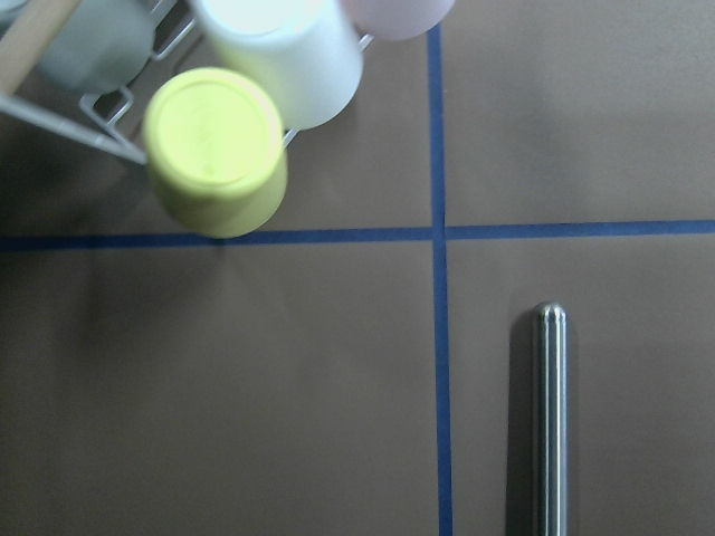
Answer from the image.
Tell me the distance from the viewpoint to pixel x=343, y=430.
37.2 cm

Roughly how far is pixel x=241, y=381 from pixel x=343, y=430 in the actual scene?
8.1 cm

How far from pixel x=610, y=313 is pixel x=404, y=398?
15.7 cm

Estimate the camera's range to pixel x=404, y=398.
37.0 cm

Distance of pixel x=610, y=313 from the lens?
36.6 cm

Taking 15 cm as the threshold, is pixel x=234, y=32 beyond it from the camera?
yes

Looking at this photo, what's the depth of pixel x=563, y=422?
35.8 cm

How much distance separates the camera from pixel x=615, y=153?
36.4 cm

